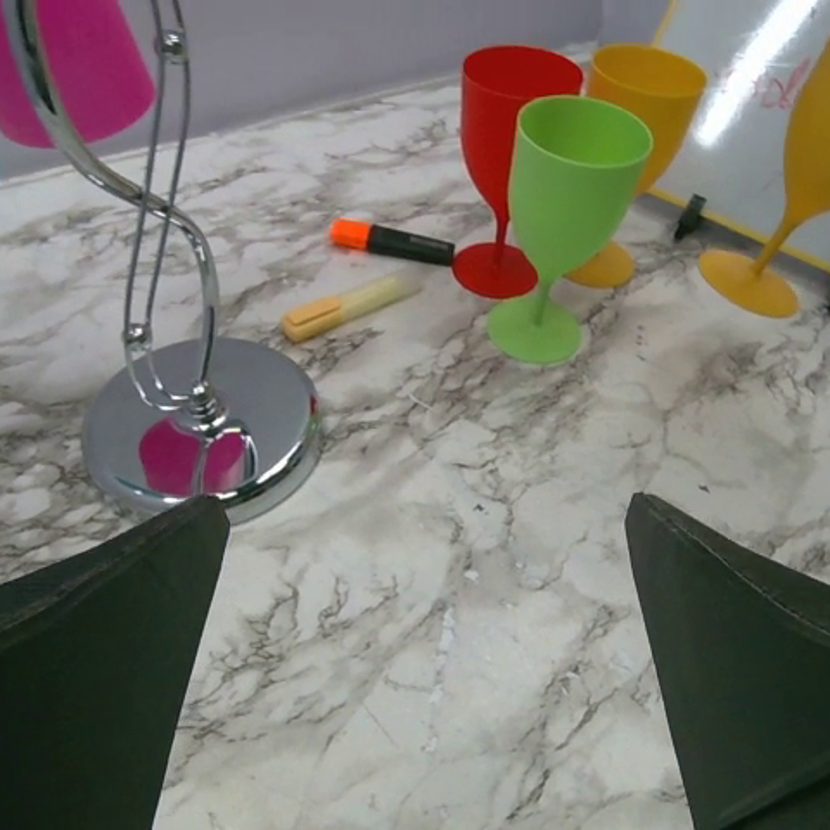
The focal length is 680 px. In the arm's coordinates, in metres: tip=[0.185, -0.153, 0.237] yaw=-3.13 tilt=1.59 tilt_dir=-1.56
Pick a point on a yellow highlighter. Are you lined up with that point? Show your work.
Yellow highlighter: pixel (306, 320)
Going straight down, the gripper lands at: (402, 778)
Offset right in the picture: about -0.085 m
Offset up in the picture: about 0.299 m
Picture right, in the arm's axes = (cos(yaw), sin(yaw)) = (cos(-3.13), sin(-3.13)) = (-1.000, -0.012)
Picture up, in the arm's axes = (-sin(yaw), cos(yaw)) = (0.012, -1.000)
Move = offset right * picture right + offset up * picture up = -0.085 * (-1.000, -0.012) + 0.299 * (0.012, -1.000) = (0.089, -0.298) m
Target = tip + move = (0.185, -0.153) + (0.089, -0.298) = (0.274, -0.451) m
Distance to move = sqrt(0.089^2 + (-0.298)^2) = 0.311 m
Lined up (within 0.02 m)? 0.311 >= 0.02, so no
